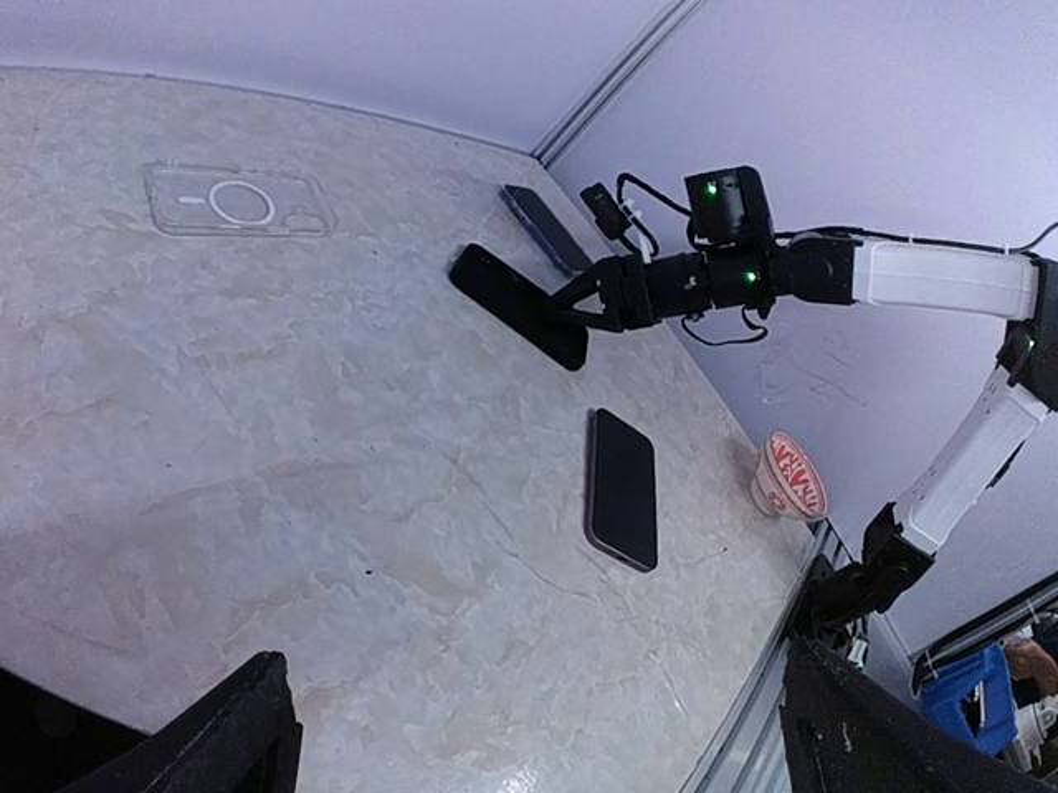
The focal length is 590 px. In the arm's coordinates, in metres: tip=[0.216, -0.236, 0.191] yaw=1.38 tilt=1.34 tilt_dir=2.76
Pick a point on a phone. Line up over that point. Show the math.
Phone: at (622, 491)
Going straight down, the gripper lands at: (268, 774)
Offset right in the image ≈ 0.227 m
Offset up in the image ≈ 0.257 m
Image right, in the arm's axes = (cos(yaw), sin(yaw)) = (cos(1.38), sin(1.38)) = (0.190, 0.982)
Image up, in the arm's axes = (-sin(yaw), cos(yaw)) = (-0.982, 0.190)
Move = offset right × image right + offset up × image up = 0.227 × (0.190, 0.982) + 0.257 × (-0.982, 0.190) = (-0.209, 0.272) m
Target = tip + move = (0.216, -0.236) + (-0.209, 0.272) = (0.007, 0.036) m
Length of the move = √((-0.209)² + 0.272²) = 0.343 m
Already lined up (within 0.02 m)? 0.343 ≥ 0.02, so no
